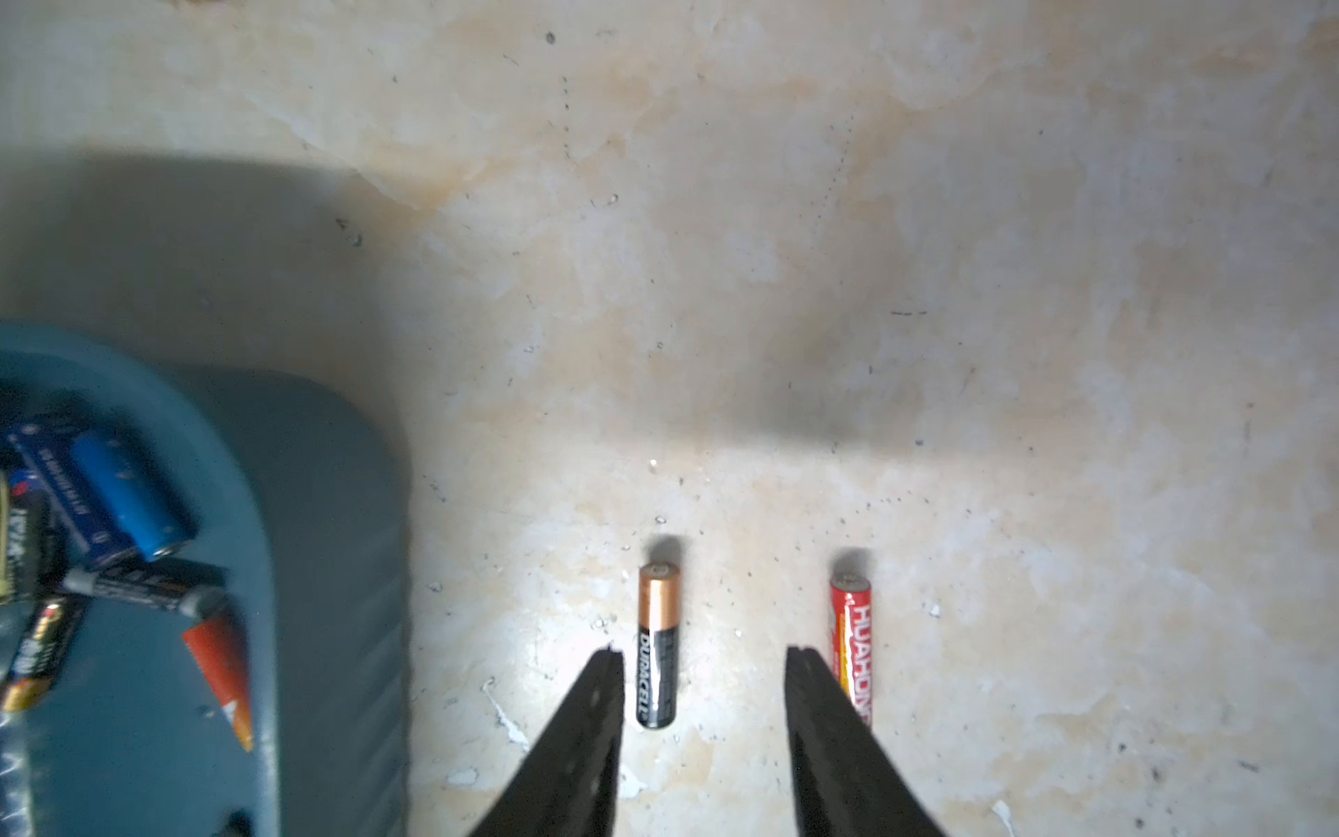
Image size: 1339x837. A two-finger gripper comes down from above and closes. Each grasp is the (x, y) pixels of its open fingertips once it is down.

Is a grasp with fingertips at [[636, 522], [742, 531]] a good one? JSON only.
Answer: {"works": false, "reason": "misses"}

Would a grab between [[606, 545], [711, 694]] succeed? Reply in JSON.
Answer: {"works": false, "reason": "slips"}

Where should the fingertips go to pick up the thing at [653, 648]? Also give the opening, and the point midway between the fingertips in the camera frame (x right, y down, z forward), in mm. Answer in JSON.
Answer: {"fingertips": [[605, 634], [709, 640]], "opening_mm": 36, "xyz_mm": [-8, 72, 161]}

